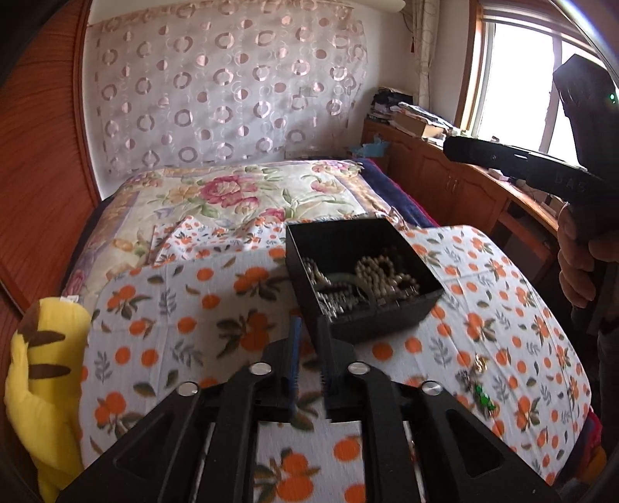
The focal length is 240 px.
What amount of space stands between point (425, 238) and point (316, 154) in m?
1.92

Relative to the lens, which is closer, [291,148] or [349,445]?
[349,445]

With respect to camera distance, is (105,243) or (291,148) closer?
(105,243)

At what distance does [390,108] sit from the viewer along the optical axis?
5.453 feet

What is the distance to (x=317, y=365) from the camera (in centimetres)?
20.0

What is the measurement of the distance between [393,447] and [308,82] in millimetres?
2151

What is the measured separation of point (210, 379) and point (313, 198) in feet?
2.95

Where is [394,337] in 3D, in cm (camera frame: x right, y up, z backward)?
(8.8, -7.6, -22.7)

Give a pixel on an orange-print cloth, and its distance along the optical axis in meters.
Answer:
(217, 301), 0.240 meters

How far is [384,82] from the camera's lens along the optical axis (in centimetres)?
169.6

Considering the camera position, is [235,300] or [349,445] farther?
[235,300]

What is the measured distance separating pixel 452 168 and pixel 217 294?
158.1 cm

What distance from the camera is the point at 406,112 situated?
1.45 meters

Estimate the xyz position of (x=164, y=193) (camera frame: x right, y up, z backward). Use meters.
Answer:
(-0.665, 0.320, -0.913)

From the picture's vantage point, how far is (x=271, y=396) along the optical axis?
2.65 inches

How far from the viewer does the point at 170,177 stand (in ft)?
3.38

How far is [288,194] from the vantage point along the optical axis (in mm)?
999

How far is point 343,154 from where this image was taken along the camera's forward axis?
2.07 meters
